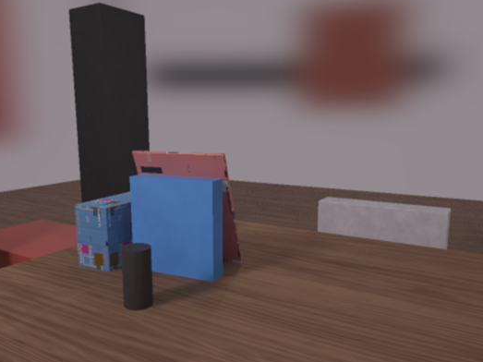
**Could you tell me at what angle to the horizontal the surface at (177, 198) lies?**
around 90°

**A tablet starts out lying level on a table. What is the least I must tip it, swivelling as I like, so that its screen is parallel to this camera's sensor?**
around 82°

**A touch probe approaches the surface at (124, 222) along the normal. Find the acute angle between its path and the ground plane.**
around 0°

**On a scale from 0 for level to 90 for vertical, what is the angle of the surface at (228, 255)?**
around 70°

